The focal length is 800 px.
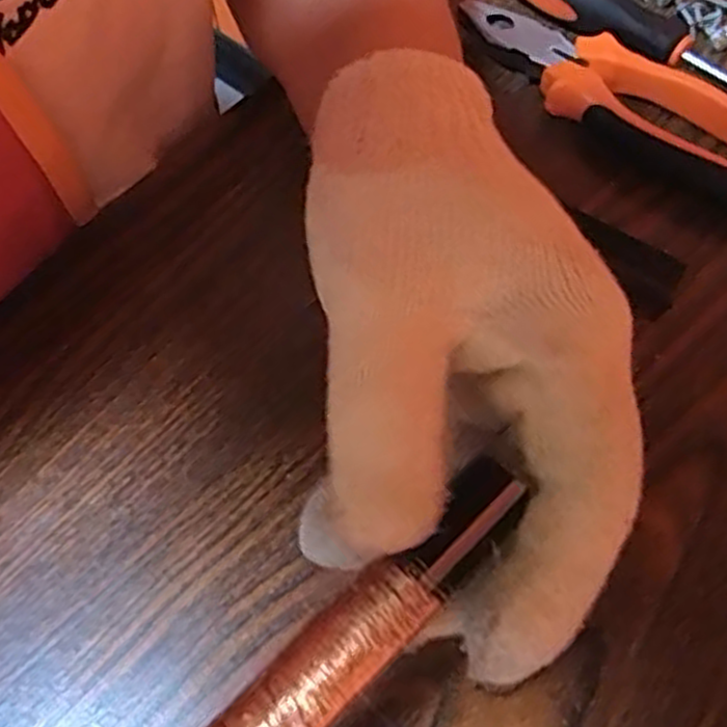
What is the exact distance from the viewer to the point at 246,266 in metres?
0.317

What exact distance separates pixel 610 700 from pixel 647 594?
0.034 m

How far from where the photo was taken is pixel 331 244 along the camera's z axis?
20.3 cm

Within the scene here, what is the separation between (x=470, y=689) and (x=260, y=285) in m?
0.158

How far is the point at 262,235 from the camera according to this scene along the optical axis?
322 millimetres

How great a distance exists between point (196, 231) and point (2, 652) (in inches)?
6.43

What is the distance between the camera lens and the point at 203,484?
0.922 ft

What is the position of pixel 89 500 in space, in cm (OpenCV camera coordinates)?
(-9.2, 4.4, 28.0)

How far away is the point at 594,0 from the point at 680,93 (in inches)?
2.46

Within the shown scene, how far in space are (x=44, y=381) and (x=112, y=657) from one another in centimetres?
10.1

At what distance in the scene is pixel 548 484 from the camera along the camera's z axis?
0.191 m

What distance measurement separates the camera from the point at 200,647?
0.259 m

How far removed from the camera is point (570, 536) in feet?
0.605

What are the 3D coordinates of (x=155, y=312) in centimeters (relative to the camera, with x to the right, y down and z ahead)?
(-8.0, -2.1, 31.4)

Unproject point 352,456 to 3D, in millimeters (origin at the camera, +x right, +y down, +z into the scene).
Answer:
(-2, 19, 180)

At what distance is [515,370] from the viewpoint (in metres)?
0.194

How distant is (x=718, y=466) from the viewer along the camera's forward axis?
275 millimetres

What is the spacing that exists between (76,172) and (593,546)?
209mm
